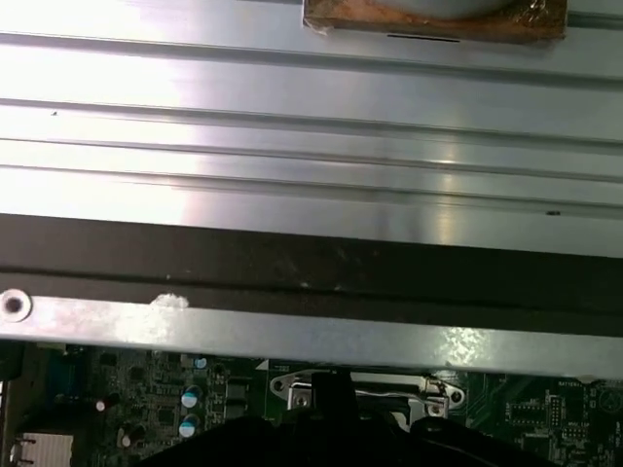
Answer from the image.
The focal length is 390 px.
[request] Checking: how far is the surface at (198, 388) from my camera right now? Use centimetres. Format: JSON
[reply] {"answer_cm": 20.0}
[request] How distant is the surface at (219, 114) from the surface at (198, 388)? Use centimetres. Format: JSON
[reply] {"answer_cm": 15.8}
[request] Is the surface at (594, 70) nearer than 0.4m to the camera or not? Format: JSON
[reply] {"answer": true}
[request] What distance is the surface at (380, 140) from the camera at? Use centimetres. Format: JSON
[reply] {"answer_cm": 23.8}
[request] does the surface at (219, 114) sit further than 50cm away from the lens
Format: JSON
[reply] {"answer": false}
